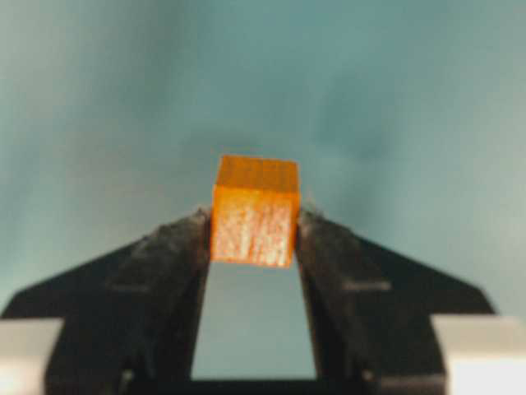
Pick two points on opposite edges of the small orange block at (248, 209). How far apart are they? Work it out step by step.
Actual size ≈ 2.3 cm
Edge pixels: (213, 206), (297, 215)
Size in pixels = √((297 - 213)² + (215 - 206)²) = 84 px
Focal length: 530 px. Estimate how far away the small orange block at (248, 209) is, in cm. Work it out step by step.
Distance from the camera = focal length × actual size / size in pixels = 530 × 2.3 / 84 = 14.5 cm
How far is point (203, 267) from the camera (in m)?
0.140
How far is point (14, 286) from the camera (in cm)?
28.4
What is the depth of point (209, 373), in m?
0.252
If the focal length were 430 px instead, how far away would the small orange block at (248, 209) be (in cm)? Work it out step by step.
Distance from the camera = focal length × actual size / size in pixels = 430 × 2.3 / 84 = 11.8 cm
